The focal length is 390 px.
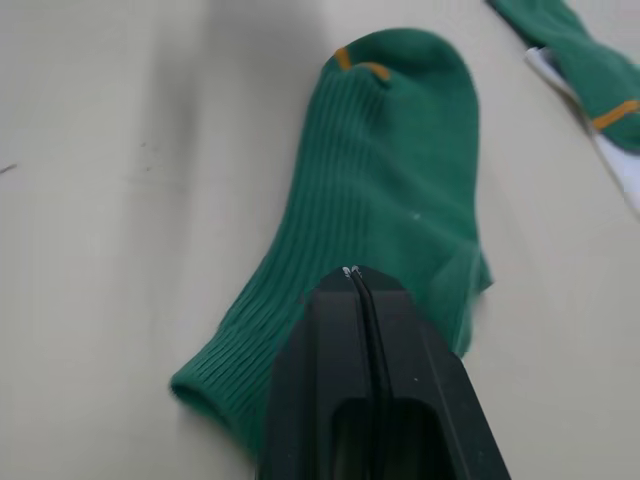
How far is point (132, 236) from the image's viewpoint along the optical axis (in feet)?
0.387

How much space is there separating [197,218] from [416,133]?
0.337 feet

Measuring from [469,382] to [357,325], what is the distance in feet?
0.066

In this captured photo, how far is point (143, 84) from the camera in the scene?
6.06 inches

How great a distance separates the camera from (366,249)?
13.2 cm

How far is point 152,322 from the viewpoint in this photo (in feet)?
0.346

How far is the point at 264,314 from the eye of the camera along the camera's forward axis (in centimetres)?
11.1

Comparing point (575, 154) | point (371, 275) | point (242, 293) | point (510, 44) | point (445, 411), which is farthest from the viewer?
point (510, 44)

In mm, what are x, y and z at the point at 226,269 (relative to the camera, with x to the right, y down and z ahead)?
(-28, 9, 121)

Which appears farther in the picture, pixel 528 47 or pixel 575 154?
pixel 528 47

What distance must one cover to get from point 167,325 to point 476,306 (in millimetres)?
102

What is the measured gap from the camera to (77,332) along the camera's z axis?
0.099m

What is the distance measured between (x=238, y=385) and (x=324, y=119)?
10.7 cm

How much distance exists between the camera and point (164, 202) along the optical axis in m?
0.128

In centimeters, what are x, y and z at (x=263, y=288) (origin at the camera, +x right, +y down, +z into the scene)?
(-1.7, 1.4, 11.7)

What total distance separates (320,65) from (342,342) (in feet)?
0.555

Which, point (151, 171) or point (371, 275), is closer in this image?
point (371, 275)

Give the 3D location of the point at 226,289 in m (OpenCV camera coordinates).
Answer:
(-0.028, 0.015, 0.117)

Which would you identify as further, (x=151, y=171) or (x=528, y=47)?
(x=528, y=47)

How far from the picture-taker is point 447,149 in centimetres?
17.6

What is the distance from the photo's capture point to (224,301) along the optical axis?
0.376 feet

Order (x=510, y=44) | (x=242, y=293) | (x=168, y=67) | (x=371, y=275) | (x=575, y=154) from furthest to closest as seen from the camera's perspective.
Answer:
(x=510, y=44)
(x=575, y=154)
(x=168, y=67)
(x=242, y=293)
(x=371, y=275)
